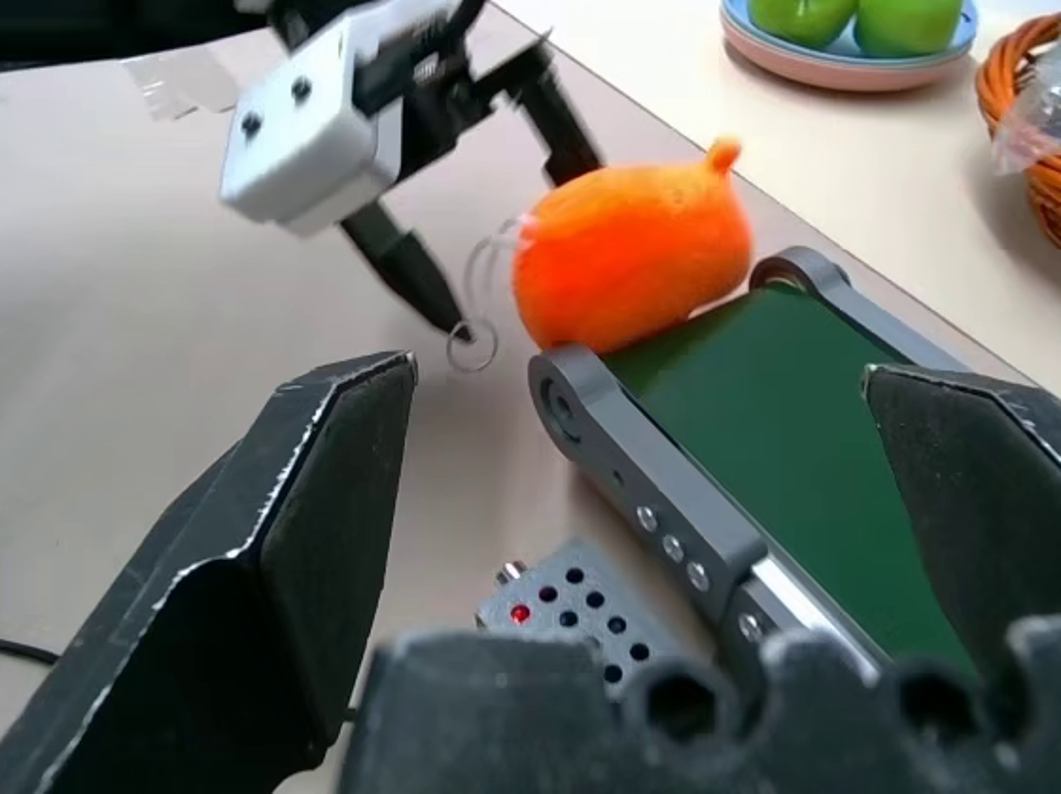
How much distance separates the camera from the end roller?
Answer: ~23.5 centimeters
narrower than 3 centimeters, the toy?
Answer: no
If you measured straight from the toy to the end roller with a ruler, what would you get?
Answer: ~4.7 centimeters
I'd like the distance from the camera to the toy.
Answer: ~24.4 centimeters
